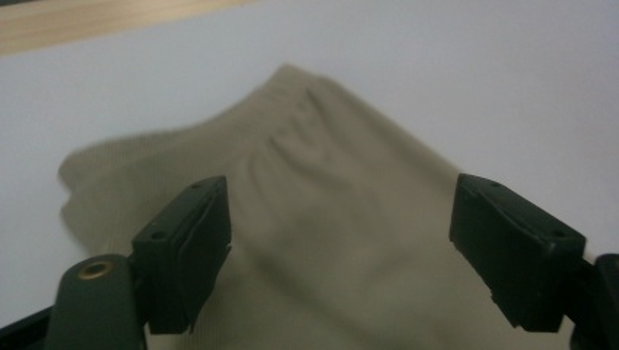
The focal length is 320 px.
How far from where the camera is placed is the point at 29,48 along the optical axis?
23.4cm

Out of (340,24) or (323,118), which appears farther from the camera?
(340,24)

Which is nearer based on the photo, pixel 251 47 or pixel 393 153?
pixel 393 153

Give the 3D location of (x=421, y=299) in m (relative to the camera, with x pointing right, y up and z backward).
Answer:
(0.049, -0.055, -0.139)

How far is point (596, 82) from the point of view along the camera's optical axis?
0.25 meters

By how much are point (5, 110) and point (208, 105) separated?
0.361ft

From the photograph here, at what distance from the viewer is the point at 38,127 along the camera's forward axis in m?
0.17

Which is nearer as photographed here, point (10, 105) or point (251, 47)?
point (10, 105)

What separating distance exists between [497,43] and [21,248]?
0.35 m

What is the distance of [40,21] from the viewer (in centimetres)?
25.3

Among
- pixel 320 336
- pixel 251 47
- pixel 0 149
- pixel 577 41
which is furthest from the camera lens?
pixel 577 41

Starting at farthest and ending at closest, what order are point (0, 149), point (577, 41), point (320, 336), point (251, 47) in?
point (577, 41) → point (251, 47) → point (0, 149) → point (320, 336)

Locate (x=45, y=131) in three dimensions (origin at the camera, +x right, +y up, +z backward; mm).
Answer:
(-144, 24, -171)

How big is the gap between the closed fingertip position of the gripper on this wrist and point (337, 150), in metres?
0.07

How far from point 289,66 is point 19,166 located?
16.3cm

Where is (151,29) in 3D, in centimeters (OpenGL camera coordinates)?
(-13.2, 12.1, -26.2)

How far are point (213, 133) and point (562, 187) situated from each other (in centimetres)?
20.7

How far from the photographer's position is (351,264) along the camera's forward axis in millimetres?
143

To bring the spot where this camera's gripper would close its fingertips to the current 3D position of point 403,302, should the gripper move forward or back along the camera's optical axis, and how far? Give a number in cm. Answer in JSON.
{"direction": "forward", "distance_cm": 2.4}

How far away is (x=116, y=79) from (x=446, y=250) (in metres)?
0.22

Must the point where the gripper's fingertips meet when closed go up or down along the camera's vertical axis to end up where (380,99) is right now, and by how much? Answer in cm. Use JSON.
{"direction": "up", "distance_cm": 5.8}

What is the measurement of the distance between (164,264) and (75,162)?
13.7 centimetres

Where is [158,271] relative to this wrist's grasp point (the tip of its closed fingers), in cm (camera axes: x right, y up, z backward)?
(-4.0, -1.2, 5.0)

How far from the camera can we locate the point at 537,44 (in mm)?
274

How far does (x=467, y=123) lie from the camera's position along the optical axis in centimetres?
20.9

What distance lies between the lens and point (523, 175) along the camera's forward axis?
18.8 cm

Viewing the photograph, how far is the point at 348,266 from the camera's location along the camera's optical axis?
143mm
